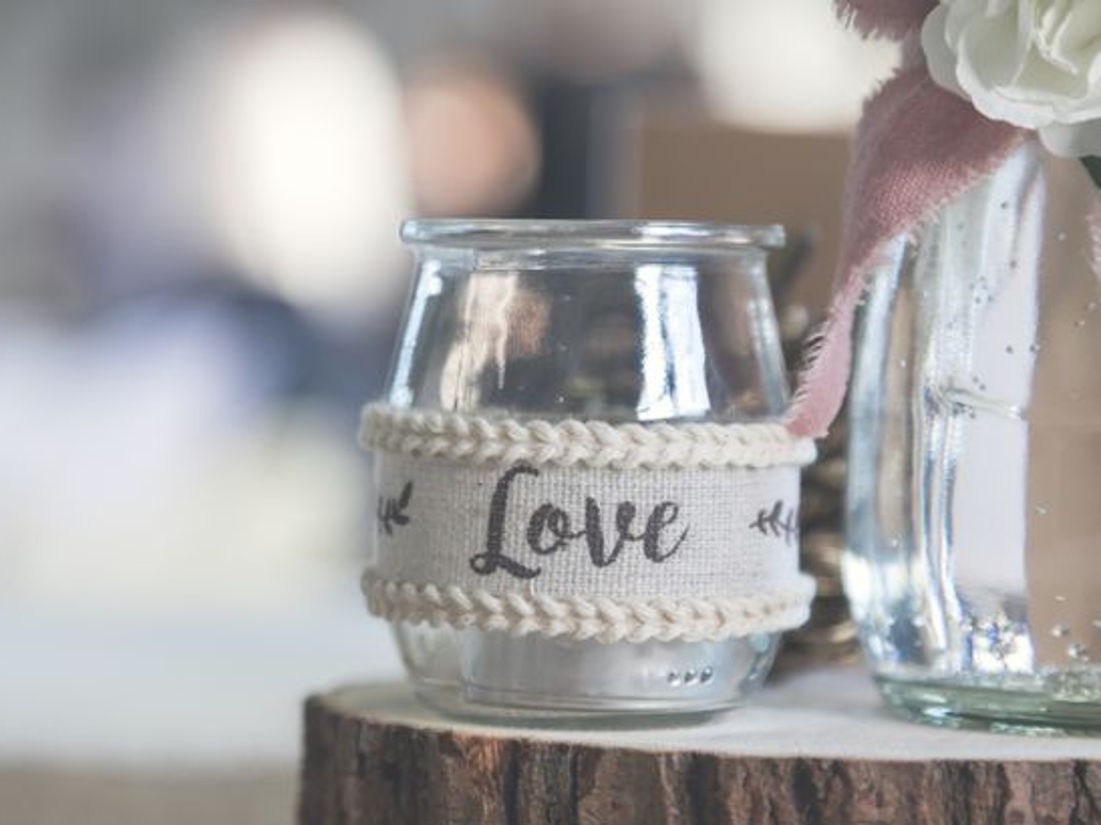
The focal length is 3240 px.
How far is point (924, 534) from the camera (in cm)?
53.9
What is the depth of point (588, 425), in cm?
51.9
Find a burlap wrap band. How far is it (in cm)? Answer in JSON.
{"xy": [584, 528], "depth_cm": 52.1}
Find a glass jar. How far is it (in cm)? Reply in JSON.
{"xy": [586, 367], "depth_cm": 52.6}
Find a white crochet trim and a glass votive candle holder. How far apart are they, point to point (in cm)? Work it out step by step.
White crochet trim: at (582, 441), depth ≈ 51.8 cm
Glass votive candle holder: at (584, 467), depth ≈ 51.9 cm
Offset across the image ≈ 0.4 cm
Depth offset = 51.9 - 51.8 = 0.1 cm
Total distance = √(offset across the image² + depth offset²) = √(0.4² + 0.1²) = 0.4 cm
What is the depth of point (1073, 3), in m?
0.506
